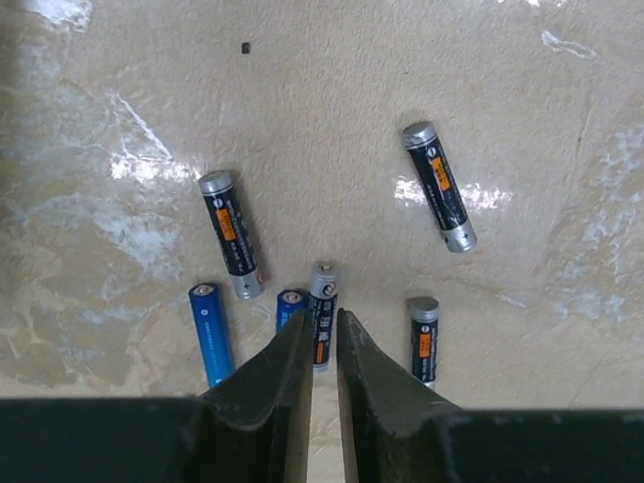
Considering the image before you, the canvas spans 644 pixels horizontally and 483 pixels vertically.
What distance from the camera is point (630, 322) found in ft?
0.572

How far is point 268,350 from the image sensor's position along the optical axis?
107 millimetres

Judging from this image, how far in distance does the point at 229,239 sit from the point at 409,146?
61 mm

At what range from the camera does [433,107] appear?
0.141 metres

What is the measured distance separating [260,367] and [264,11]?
0.308ft

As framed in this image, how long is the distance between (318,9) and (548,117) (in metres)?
0.074

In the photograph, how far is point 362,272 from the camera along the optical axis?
16.5 centimetres

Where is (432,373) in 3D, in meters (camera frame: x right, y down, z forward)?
(0.041, 0.049, 0.175)

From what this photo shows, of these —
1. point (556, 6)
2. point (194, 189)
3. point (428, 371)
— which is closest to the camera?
point (556, 6)

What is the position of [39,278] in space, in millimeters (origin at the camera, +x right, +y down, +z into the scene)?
(-99, 13, 167)

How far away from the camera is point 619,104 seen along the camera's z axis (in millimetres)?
140

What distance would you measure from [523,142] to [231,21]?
9.2cm

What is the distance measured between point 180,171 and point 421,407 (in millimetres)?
108

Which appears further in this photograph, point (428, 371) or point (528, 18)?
point (428, 371)

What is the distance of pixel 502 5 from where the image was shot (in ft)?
0.425

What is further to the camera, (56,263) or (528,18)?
(56,263)

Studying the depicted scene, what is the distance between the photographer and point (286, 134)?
14.5 cm

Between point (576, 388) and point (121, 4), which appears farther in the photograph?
point (576, 388)

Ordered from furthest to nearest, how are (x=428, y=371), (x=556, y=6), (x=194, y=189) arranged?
(x=428, y=371) > (x=194, y=189) > (x=556, y=6)

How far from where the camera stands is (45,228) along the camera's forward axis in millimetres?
158

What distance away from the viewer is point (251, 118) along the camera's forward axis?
143 millimetres

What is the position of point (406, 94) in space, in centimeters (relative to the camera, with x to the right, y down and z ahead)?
(2.5, -4.3, 14.0)

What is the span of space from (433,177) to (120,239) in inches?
4.08
